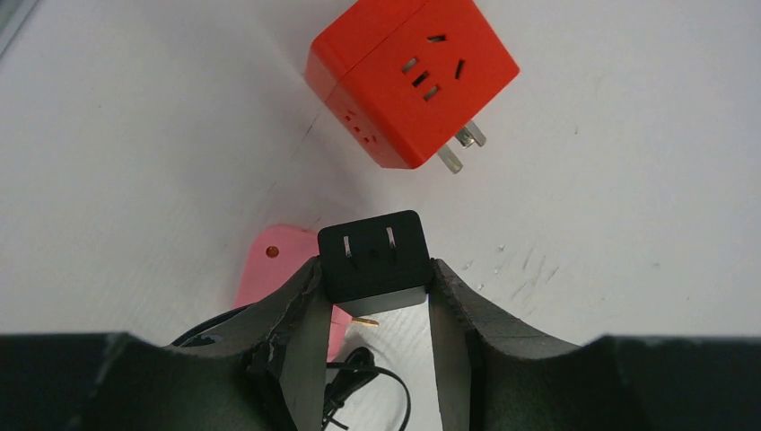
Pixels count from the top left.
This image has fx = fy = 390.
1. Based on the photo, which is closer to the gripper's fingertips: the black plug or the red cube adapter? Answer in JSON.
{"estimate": "black plug"}
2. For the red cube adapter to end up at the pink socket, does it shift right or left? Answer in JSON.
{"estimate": "left"}
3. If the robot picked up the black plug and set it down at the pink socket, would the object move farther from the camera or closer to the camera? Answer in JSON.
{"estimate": "farther"}
